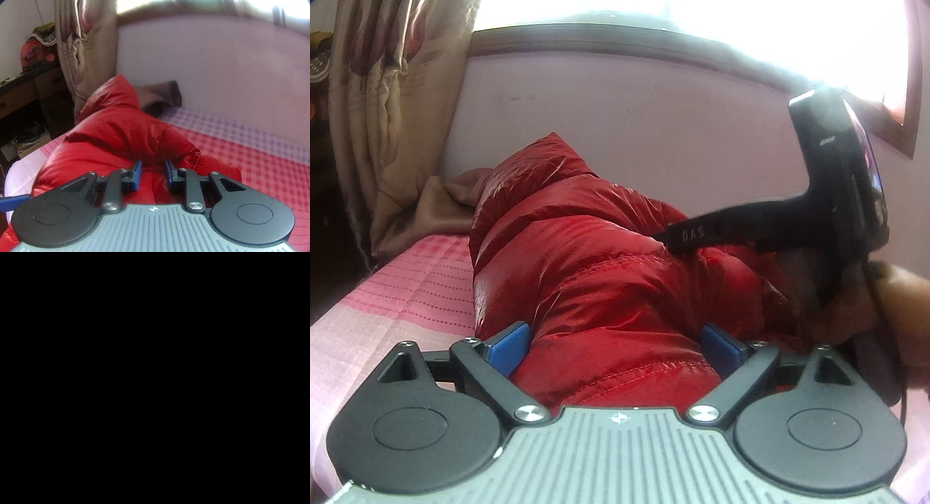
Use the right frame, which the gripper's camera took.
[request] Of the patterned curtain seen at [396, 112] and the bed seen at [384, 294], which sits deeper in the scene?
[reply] The patterned curtain lies farther out.
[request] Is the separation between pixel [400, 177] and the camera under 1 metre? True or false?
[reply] true
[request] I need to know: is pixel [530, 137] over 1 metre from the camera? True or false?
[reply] false
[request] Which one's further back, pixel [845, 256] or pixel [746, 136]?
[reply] pixel [746, 136]
